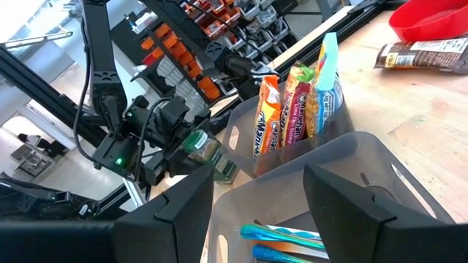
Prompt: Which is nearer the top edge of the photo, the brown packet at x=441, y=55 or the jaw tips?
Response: the brown packet at x=441, y=55

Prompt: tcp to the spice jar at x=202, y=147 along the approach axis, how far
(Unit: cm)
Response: 28.3cm

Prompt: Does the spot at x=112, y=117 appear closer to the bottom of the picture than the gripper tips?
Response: no

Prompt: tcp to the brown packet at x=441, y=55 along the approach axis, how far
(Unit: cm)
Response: 25.0cm

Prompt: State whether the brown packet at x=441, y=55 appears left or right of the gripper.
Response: right

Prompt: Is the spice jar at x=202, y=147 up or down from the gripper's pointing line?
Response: down

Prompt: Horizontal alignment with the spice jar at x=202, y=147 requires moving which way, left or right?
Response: left

